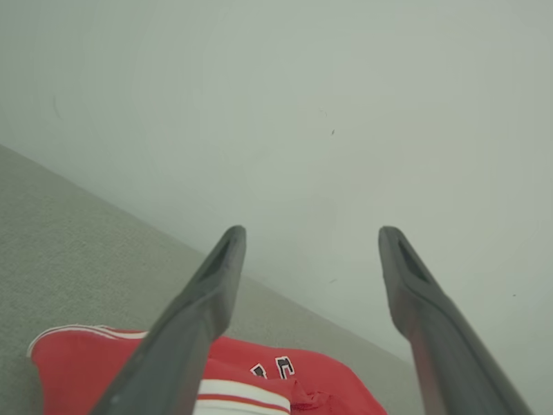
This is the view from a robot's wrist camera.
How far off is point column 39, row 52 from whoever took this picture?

0.526m.

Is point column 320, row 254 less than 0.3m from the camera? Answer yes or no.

No.

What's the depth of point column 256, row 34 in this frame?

0.523m.

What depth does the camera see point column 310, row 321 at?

0.472m.

